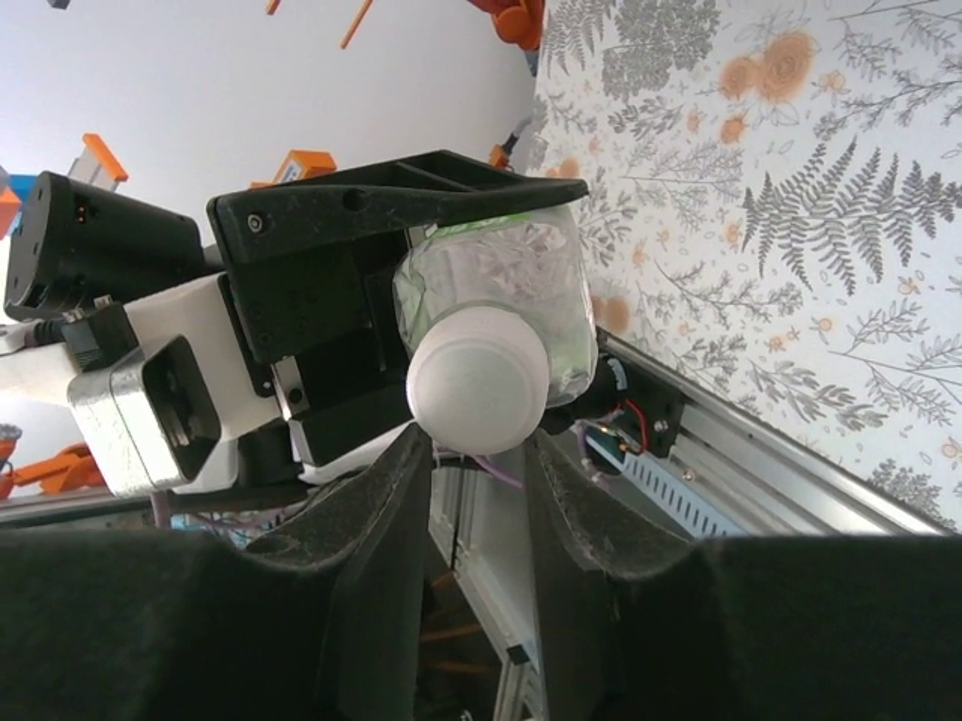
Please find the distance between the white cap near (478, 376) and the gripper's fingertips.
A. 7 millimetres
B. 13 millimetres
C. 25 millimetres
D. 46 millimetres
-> C
